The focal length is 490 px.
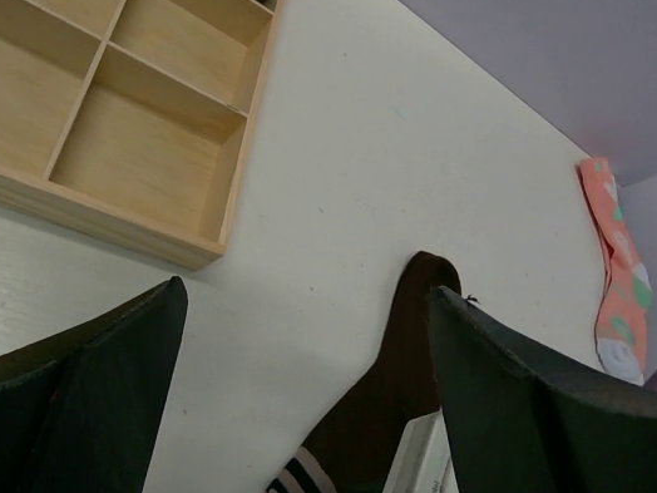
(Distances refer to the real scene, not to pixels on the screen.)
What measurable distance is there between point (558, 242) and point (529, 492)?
0.683 m

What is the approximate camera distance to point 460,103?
0.640 m

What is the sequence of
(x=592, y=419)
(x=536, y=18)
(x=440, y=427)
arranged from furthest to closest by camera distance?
(x=536, y=18) > (x=440, y=427) > (x=592, y=419)

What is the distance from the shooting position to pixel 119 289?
1.066 ft

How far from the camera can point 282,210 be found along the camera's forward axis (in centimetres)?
42.2

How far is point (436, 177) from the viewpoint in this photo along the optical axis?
0.564 metres

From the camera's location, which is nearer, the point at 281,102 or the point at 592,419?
the point at 592,419

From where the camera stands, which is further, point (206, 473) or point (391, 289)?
point (391, 289)

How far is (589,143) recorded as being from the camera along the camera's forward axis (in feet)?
2.682

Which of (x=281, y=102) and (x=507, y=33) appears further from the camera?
(x=507, y=33)

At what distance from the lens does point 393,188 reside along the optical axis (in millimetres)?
514

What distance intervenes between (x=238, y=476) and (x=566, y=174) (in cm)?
66.5

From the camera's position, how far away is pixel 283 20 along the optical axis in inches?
19.16

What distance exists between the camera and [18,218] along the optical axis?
29.9 cm

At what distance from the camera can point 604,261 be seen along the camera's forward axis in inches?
29.93

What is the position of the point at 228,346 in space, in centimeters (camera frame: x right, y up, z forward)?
(-7.3, -7.3, 36.0)

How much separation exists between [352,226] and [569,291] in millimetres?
381

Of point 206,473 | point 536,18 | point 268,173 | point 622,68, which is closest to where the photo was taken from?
point 206,473

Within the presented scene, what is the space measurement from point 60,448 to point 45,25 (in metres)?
0.314

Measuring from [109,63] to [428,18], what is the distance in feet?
1.505

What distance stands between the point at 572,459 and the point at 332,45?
0.519 meters

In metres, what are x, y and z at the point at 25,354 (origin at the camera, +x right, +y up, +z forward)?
(-0.055, -0.020, 0.089)

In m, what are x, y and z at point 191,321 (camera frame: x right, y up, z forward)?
(-0.097, -0.053, 0.348)
